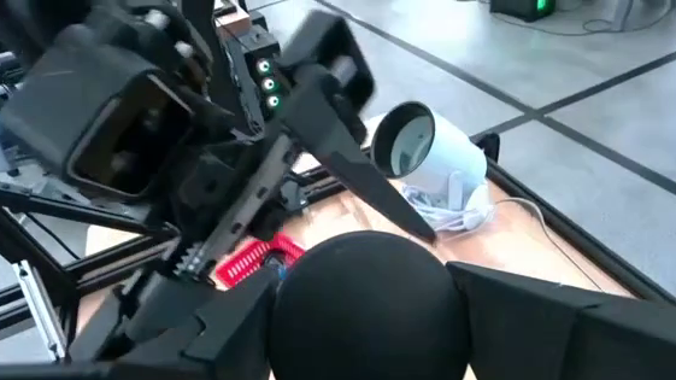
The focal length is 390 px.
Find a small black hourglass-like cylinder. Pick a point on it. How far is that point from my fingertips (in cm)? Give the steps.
Where the fingertips would meet: at (368, 283), depth ≈ 10.9 cm
Small black hourglass-like cylinder: at (370, 333), depth ≈ 8.3 cm
Ahead = object depth - fingertip depth = 8.3 - 10.9 = -2.6 cm
Right of the fingertips ≈ -0.2 cm
Down from the fingertips ≈ 0.6 cm
Straight-line distance = √(ahead² + right² + down²) = √((-2.6)² + (-0.2)² + 0.6²) = 2.7 cm
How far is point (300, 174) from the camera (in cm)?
74.4
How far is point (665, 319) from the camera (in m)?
0.054
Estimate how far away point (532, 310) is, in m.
0.069
